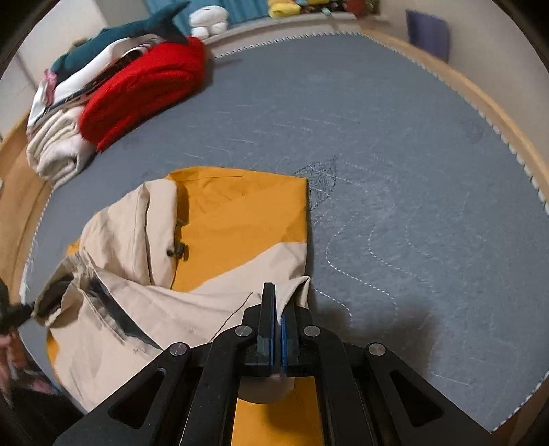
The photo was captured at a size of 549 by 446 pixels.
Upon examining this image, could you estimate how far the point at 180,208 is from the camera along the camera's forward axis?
307 millimetres

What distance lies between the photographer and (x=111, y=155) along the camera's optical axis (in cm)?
58.5

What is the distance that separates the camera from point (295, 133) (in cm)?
36.0

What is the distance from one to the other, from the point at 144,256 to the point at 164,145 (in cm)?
35.4

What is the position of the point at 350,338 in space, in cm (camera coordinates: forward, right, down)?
(19.6, 8.1, 11.4)

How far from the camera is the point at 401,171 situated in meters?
0.273

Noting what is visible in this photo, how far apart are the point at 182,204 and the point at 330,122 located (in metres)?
0.307

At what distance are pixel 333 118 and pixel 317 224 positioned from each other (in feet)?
0.792

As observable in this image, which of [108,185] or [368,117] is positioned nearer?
[368,117]

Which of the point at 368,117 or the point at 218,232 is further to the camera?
the point at 368,117

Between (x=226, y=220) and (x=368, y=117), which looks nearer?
(x=226, y=220)

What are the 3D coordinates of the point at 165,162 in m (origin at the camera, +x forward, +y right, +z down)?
(0.425, -0.254, -0.161)

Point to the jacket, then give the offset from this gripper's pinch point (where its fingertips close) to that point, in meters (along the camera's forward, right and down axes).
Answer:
[223,233], offset (0.141, -0.068, -0.034)

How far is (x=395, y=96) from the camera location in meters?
0.364

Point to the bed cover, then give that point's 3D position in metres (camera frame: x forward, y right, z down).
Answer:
(412, 172), at (0.268, 0.212, -0.093)

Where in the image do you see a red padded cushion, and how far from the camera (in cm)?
(144, 89), 48.6 cm

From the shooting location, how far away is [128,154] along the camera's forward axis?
0.523 metres

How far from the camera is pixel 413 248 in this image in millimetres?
221

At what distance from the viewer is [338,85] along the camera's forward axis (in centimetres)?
42.5

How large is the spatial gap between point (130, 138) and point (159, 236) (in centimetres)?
60.1
